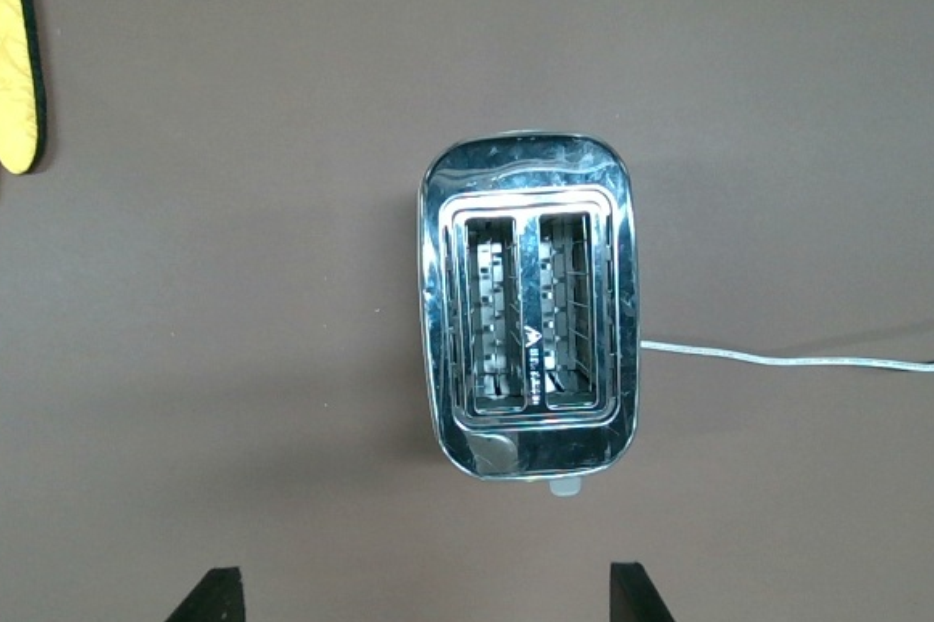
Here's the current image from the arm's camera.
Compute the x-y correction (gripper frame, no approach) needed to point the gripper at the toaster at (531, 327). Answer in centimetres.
right: 5.8 cm; up: 4.3 cm
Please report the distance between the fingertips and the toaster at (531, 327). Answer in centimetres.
29.6 cm
